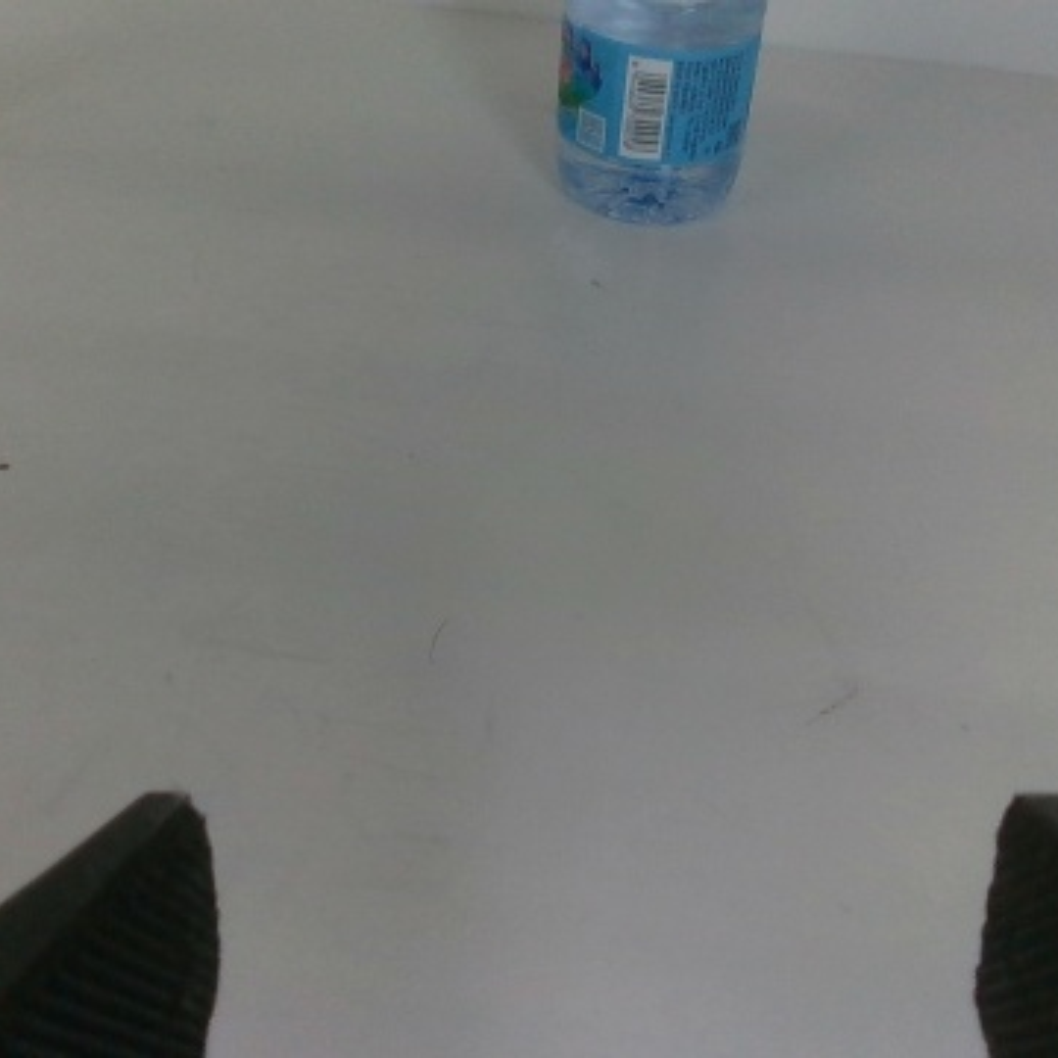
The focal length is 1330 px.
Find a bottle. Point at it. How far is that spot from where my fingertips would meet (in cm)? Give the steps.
Where the fingertips would meet: at (612, 882), depth ~ 11.9 cm
Bottle: at (659, 60), depth ~ 43.4 cm
Ahead = object depth - fingertip depth = 43.4 - 11.9 = 31.5 cm
Right of the fingertips ~ 3.3 cm
Down from the fingertips ~ -18.4 cm
Total distance = sqrt(ahead**2 + right**2 + down**2) = sqrt(31.5**2 + 3.3**2 + (-18.4)**2) = 36.6 cm
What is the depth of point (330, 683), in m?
0.300
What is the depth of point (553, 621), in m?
0.321
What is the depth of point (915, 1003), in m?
0.252
